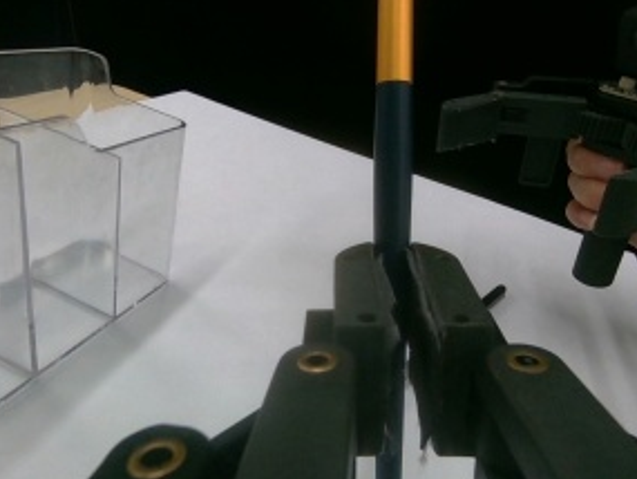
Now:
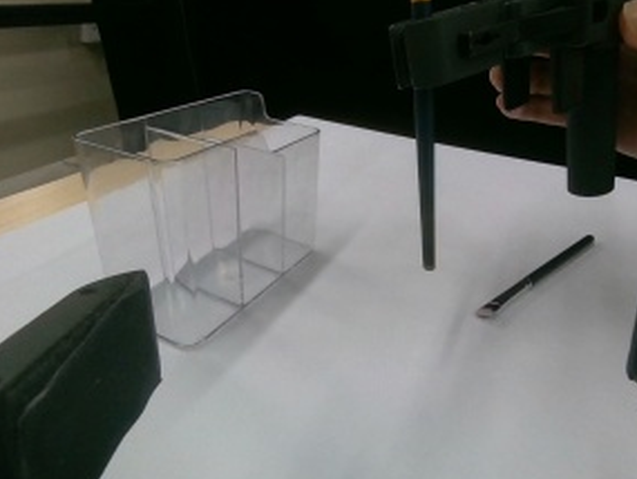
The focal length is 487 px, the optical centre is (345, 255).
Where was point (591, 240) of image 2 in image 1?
[503, 291]
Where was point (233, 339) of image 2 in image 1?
[5, 433]
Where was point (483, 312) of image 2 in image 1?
hidden
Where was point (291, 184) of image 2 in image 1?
[132, 197]
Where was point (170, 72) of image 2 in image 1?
[40, 11]
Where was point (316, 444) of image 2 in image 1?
out of view
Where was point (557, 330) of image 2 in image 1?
hidden
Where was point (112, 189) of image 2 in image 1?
out of view
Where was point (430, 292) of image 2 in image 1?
hidden
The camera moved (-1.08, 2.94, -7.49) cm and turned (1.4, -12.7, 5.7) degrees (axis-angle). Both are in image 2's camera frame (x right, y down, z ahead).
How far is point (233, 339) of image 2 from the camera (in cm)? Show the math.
Same point in image 1: (5, 433)
Lens distortion: small
Without the rotation = (5, 433) rotated by (-1.4, 12.7, -5.7) degrees = (161, 450)
Disparity in y = 450 - 339 = 111 px
Pixels from centre = 450 - 255 = 195 px
Depth = (focal length * move down - pixels from centre * move ahead) / disparity = (487 * 2.94 - 195 * (-7.49)) / 111 = (1431.78 - (-1460.55)) / 111 = 2892.33 / 111 = 26.1 cm
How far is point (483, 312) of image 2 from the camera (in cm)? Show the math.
Same point in image 1: hidden, so can't triangulate
Depth: about 28.7 cm
